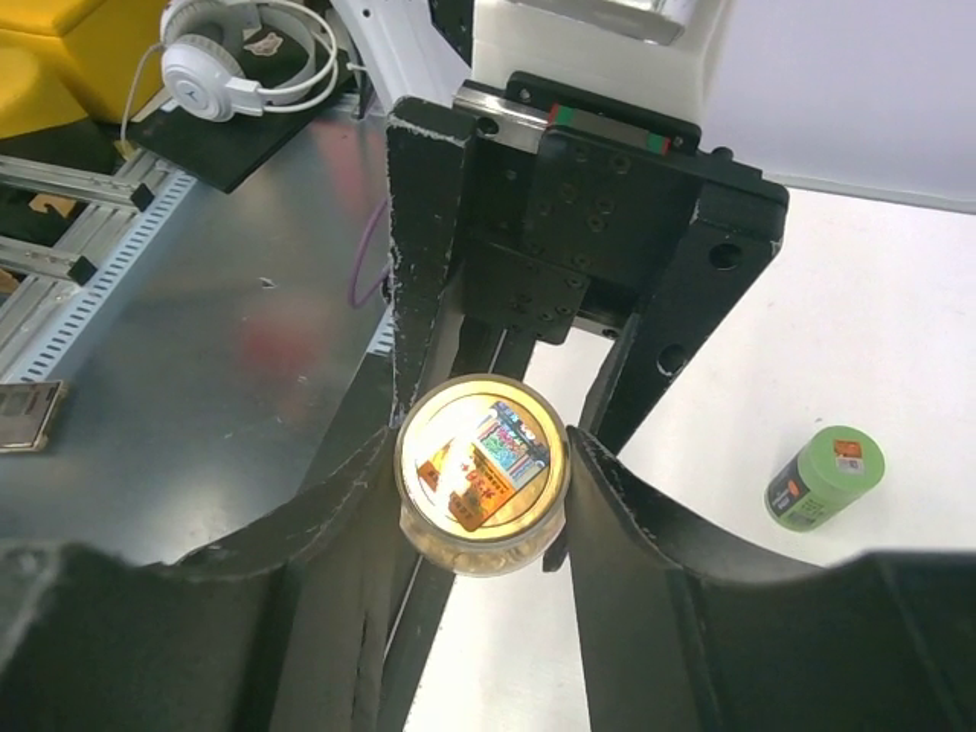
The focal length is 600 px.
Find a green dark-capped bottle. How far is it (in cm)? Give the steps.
Pixel: (824, 478)
Endpoints: (798, 454), (848, 505)
Apparent size = sqrt((848 - 798)^2 + (505 - 454)^2) = 71 px
True size ≈ 4.8 cm
Distance from the camera = focal length * true size / apparent size = 600 * 4.8 / 71 = 40.6 cm
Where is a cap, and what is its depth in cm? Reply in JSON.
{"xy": [484, 459], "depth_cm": 12.8}
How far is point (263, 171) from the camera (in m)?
0.77
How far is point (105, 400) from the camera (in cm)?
61.3
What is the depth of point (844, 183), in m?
0.73
